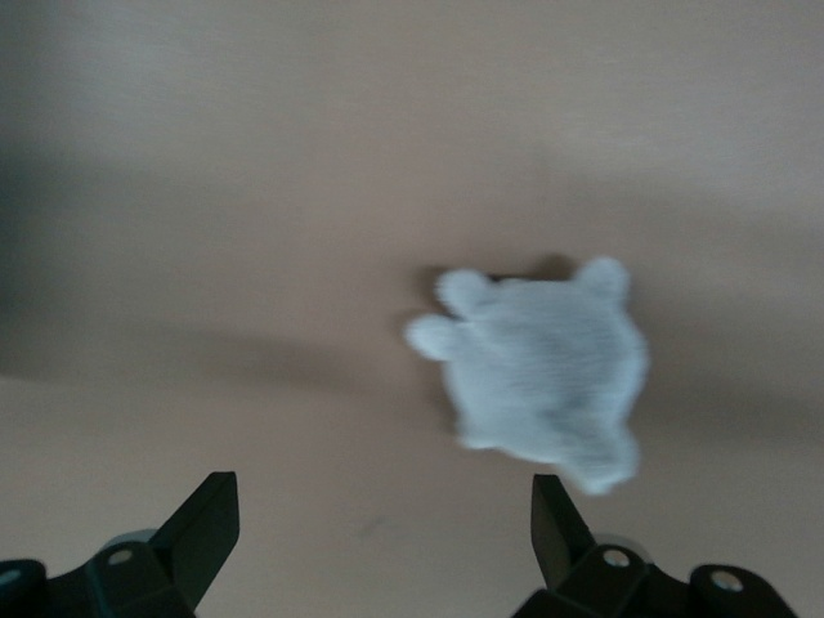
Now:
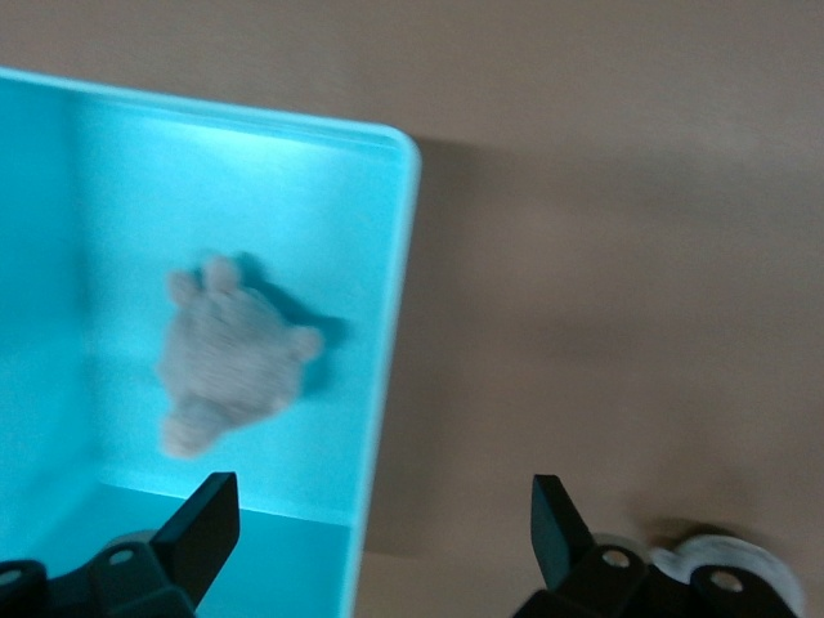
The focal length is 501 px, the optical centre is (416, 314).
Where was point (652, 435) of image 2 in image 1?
[362, 172]
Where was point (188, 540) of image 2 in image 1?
on the gripper
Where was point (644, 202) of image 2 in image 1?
out of view
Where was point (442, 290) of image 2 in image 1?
out of view
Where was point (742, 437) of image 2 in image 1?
[488, 187]
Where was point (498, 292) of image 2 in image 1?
out of view
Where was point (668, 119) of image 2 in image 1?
out of view
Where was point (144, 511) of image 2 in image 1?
out of view
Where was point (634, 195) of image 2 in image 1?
out of view
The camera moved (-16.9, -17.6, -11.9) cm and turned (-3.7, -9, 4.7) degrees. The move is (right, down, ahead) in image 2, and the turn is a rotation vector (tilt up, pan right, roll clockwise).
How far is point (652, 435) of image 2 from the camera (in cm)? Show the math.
Match in image 1: (362, 172)
Lens distortion: small
Without the rotation = (362, 172) rotated by (3.7, 9, -4.7) degrees = (428, 139)
Shift in y = 139 - 435 = -296 px
Pixels from centre = 139 - 314 = -175 px
Depth = (focal length × move down - pixels from centre × move ahead) / shift = (501 × (-17.6) - (-175) × (-11.9)) / (-296) = (-8817.6 - 2082.5) / (-296) = -10900.1 / (-296) = 36.8 cm
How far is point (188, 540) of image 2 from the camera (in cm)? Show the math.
Match in image 1: it moves with the camera, so can't triangulate
Depth by eye ≈ 11.9 cm
